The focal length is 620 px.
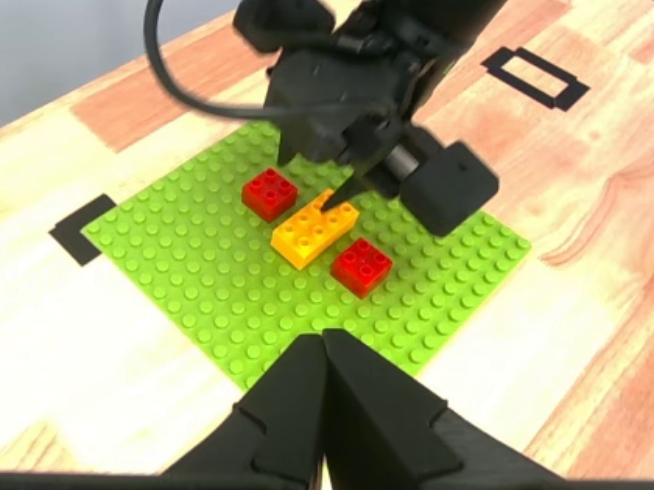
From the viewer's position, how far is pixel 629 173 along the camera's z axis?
58.2 cm

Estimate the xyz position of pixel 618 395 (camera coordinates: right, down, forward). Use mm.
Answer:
(198, 103, 439)

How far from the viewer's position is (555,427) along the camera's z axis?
1.371 feet

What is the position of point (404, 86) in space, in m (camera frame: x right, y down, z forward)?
(0.040, -0.083, 0.327)

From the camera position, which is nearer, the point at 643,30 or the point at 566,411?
the point at 566,411

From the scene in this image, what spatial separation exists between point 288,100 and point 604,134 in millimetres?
417

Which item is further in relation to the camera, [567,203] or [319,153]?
[567,203]

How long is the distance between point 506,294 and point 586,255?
0.085 metres

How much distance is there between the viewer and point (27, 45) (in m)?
1.074

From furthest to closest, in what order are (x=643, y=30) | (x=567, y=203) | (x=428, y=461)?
(x=643, y=30) → (x=567, y=203) → (x=428, y=461)

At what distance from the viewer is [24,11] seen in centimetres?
102.9

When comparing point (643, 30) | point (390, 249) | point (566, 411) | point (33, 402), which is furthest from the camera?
point (643, 30)

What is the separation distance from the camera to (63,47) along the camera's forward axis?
3.728ft

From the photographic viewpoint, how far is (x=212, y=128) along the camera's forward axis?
1.786 ft

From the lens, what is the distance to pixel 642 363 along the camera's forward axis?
0.458 meters

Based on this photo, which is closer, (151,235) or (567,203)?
(151,235)

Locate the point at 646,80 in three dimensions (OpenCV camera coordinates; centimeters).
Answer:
(33.4, -17.4, 67.7)

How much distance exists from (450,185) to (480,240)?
0.569ft

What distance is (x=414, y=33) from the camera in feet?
1.040

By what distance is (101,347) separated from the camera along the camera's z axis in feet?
1.315

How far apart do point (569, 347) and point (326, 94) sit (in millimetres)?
272

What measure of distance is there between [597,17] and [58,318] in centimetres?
68.1

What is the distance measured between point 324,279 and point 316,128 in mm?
173
